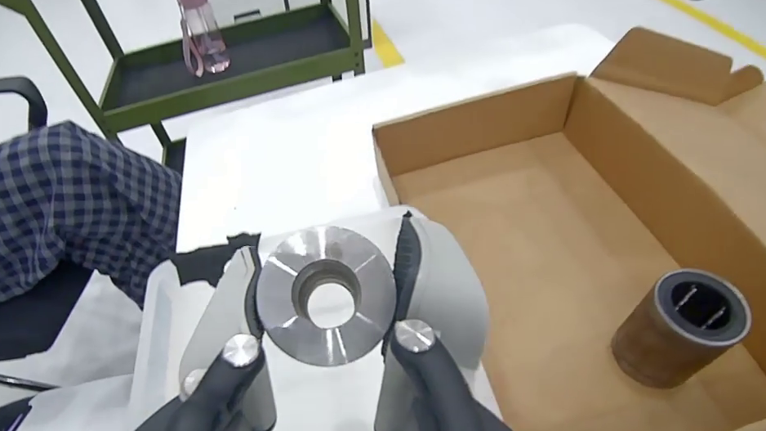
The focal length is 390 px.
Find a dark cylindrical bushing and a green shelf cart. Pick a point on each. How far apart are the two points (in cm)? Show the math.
Dark cylindrical bushing: pixel (701, 300), depth ≈ 22.6 cm
Green shelf cart: pixel (299, 45), depth ≈ 105.1 cm
Difference in the image plane ≈ 67.4 cm
Depth difference = 105.1 − 22.6 = 82.5 cm
Distance = √(difference in the image plane² + depth difference²) = √(67.4² + 82.5²) = 106.5 cm
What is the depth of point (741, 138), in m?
0.36
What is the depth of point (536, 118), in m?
0.40
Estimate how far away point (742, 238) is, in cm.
24.5
